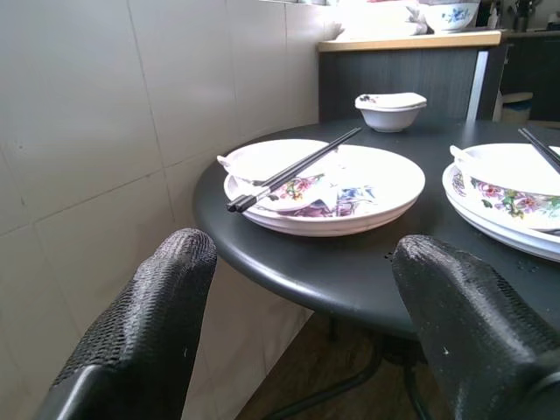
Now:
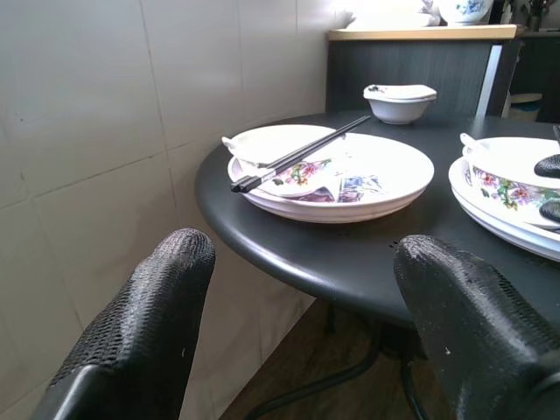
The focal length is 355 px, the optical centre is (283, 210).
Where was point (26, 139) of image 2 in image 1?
[25, 165]
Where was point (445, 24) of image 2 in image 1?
[432, 32]
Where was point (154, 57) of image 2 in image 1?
[148, 78]
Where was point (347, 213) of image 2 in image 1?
[342, 227]
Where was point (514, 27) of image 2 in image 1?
[499, 33]
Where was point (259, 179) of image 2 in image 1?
[254, 198]
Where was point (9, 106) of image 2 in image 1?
[8, 134]
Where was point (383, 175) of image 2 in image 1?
[377, 185]
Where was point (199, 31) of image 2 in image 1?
[191, 51]
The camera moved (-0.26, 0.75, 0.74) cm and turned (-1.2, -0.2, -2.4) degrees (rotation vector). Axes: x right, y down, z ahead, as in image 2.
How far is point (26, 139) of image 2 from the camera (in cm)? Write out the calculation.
Same point in image 1: (25, 165)
Lens distortion: small
Corrected for the turn = (25, 165) rotated by (1.2, 0.2, 2.4) degrees = (28, 147)
Disparity in y = 147 - 139 = 8 px, too small to triangulate
Depth by eye ~ 36.6 cm
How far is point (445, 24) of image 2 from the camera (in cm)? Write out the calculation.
Same point in image 1: (432, 32)
Lens distortion: small
Corrected for the turn = (432, 32) rotated by (1.2, 0.2, 2.4) degrees = (443, 29)
Disparity in y = 29 - 24 = 5 px, too small to triangulate
Depth by eye ~ 83.5 cm
